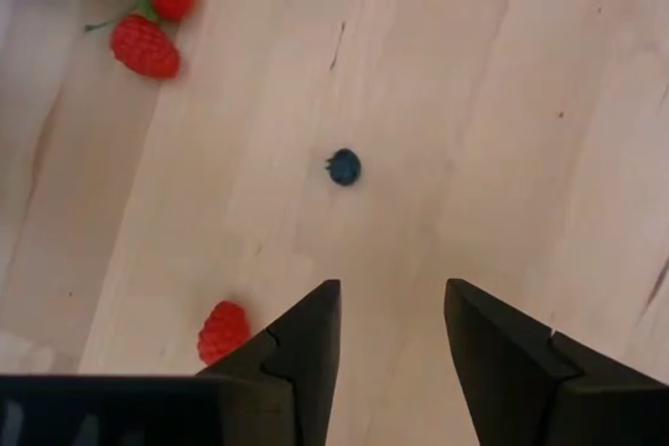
1. The blue-dark berry near [343, 166]: left or right of the hand?
Left.
2. Along the gripper frame's vertical axis, how far is the blue-dark berry near [343, 166] from where the gripper points?
Up 20 millimetres.
3. How far does the hand need to go straight ahead to be even with the blue-dark berry near [343, 166]?
Roughly 76 millimetres.
